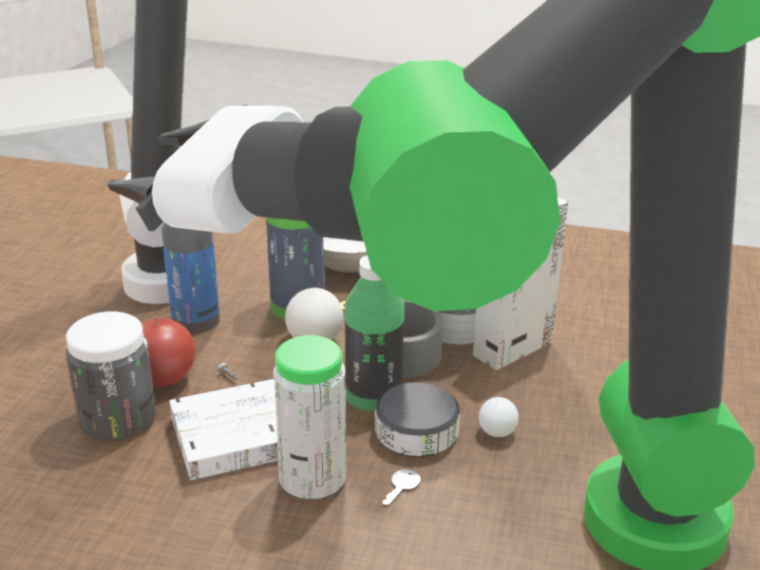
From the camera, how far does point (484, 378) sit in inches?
43.29

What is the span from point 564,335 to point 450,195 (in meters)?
0.740

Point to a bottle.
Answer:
[191, 277]

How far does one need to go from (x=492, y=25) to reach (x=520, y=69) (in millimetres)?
4054

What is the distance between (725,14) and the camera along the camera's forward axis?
0.613 meters

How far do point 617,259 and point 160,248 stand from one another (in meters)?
0.602

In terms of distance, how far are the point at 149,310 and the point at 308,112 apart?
2952 millimetres

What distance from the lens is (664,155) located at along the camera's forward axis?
68.6cm

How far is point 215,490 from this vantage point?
0.939 metres

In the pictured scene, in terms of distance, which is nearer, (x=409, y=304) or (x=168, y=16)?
(x=168, y=16)

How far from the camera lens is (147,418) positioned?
1008 mm

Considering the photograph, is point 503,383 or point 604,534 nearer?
point 604,534

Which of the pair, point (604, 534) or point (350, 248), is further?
point (350, 248)

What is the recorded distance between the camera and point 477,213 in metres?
0.474

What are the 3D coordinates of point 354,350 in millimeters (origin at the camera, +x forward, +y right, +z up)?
(1016, -26, -67)

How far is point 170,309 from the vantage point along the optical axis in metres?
1.177

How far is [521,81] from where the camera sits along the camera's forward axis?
0.516 metres

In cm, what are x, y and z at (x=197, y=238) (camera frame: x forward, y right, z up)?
(111.3, -20.5, 5.2)
